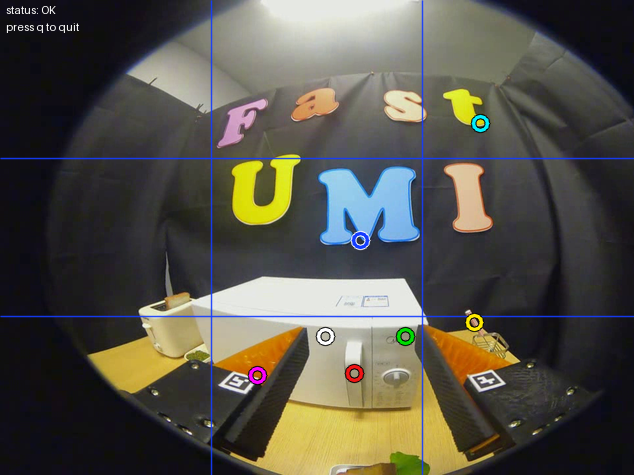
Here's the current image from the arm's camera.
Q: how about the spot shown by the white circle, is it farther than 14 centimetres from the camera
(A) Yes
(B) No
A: (A) Yes
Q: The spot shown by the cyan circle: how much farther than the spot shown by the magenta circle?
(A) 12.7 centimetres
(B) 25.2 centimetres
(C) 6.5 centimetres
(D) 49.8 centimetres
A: (D) 49.8 centimetres
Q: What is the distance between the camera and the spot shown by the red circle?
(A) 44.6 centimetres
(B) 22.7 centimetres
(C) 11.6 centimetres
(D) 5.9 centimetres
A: (B) 22.7 centimetres
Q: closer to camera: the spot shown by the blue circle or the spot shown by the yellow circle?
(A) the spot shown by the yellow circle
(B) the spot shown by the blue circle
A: (A) the spot shown by the yellow circle
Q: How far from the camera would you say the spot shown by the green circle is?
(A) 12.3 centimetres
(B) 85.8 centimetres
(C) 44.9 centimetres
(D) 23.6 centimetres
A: (D) 23.6 centimetres
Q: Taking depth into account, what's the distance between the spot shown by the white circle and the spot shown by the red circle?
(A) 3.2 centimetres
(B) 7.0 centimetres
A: (B) 7.0 centimetres
